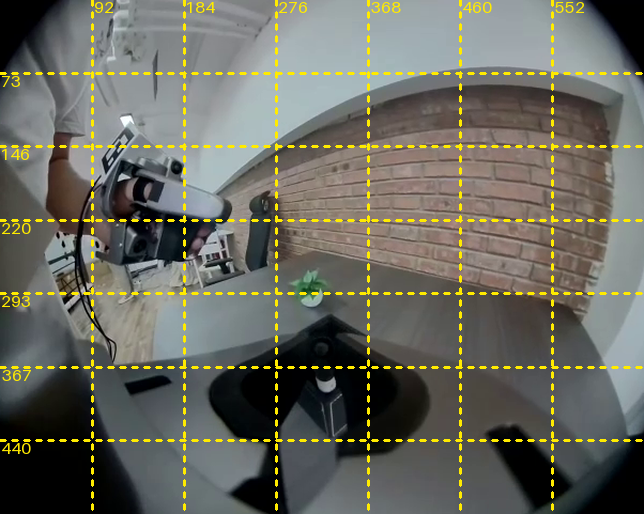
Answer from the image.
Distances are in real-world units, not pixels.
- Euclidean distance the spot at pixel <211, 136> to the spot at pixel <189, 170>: 1.620 metres
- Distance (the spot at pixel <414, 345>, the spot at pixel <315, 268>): 0.508 metres
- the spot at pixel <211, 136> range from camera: 1.696 metres
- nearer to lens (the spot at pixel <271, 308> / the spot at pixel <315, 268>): the spot at pixel <271, 308>
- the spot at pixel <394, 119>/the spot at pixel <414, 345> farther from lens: the spot at pixel <394, 119>
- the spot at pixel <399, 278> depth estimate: 0.562 metres
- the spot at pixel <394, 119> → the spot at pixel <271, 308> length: 0.802 metres
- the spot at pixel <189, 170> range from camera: 2.659 metres
